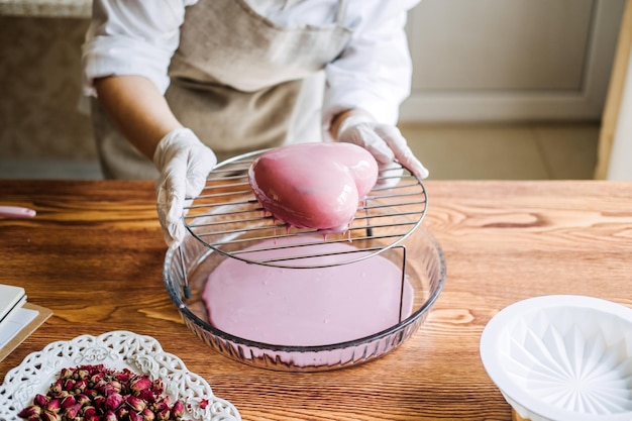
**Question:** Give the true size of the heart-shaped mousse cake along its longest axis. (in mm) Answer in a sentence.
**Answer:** Tip to tip, the heart-shaped mousse cake measures about 128mm.

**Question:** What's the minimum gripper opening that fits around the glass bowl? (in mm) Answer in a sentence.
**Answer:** The width across the glass bowl works out to 294mm.

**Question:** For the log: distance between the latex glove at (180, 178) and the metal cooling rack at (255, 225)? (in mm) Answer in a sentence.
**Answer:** A string stretched from the latex glove at (180, 178) to the metal cooling rack at (255, 225) would measure 144mm.

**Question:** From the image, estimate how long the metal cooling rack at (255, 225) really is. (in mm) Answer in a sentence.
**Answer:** The estimate for the length of the metal cooling rack at (255, 225) is 273mm.

